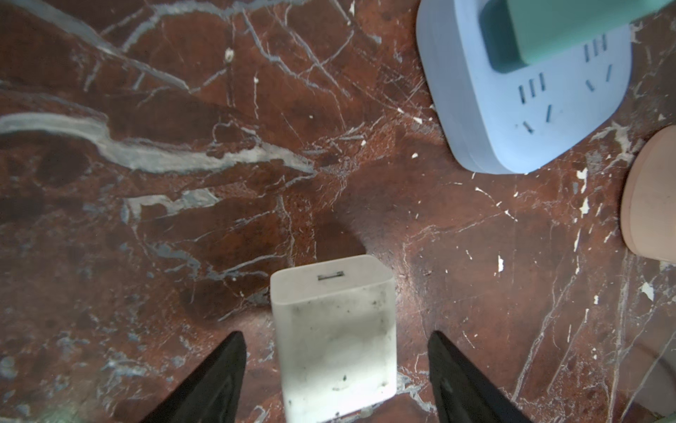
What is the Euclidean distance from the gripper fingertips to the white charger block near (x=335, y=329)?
Around 5 mm.

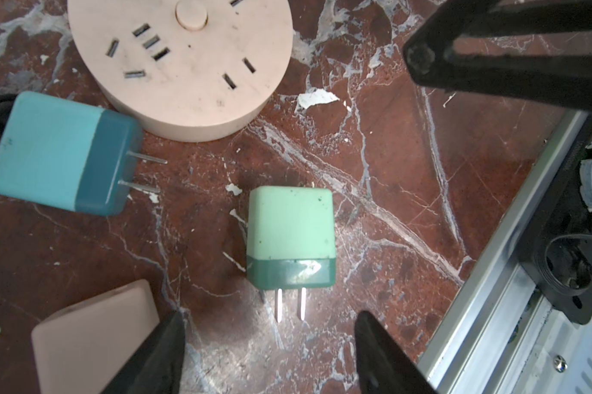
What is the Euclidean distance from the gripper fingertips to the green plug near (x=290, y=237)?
Around 45 mm.

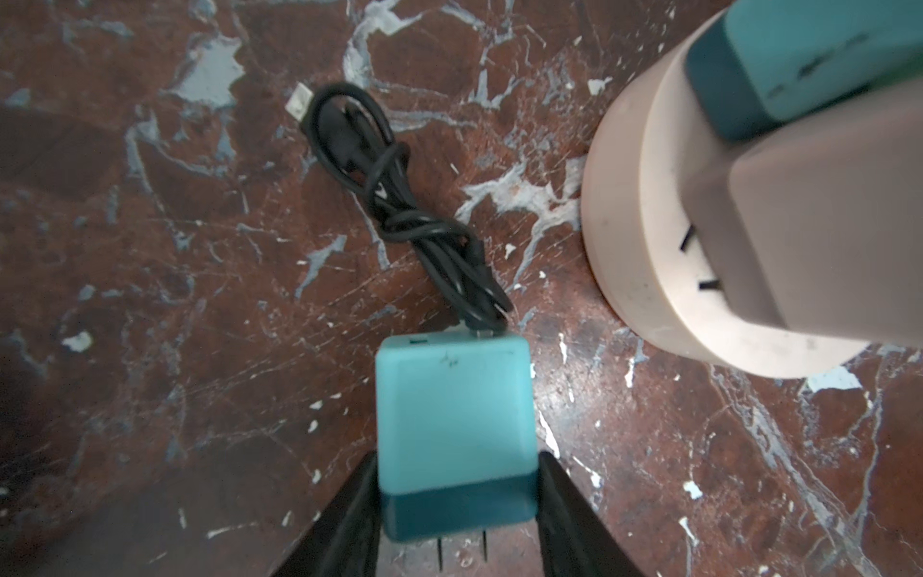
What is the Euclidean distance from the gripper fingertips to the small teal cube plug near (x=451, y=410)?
Around 29 mm.

